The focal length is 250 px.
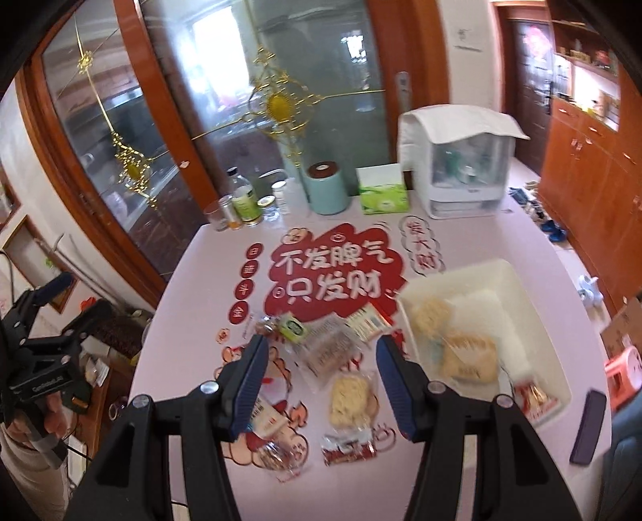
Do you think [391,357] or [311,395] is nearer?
[391,357]

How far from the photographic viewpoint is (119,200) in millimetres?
844

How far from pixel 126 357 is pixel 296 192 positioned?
1.490 metres

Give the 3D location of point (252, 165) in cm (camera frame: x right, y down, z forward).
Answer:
(-21.9, -35.0, 70.3)

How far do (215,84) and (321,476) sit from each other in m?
0.943

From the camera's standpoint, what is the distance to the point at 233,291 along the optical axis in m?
0.592

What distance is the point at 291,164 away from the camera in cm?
69.8

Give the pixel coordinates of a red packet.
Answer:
(536,397)

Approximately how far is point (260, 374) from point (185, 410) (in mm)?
43

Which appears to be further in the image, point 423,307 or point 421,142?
point 421,142

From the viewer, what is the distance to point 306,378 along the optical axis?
415 millimetres

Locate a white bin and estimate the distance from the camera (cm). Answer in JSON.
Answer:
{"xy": [498, 314], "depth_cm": 39.5}

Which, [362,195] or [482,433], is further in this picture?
[362,195]

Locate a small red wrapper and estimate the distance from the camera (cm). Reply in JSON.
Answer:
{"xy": [347, 445], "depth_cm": 31.1}

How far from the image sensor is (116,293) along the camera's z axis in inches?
47.34

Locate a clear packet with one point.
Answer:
[331, 351]

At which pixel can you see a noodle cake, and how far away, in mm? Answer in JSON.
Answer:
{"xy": [351, 397], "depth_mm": 350}

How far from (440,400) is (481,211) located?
0.684m

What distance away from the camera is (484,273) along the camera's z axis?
400mm

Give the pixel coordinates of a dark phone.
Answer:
(588, 427)

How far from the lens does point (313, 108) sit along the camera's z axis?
56.6 cm

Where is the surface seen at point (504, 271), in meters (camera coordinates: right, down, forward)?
(0.357, -0.008, 0.381)

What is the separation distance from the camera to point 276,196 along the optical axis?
27.68 inches
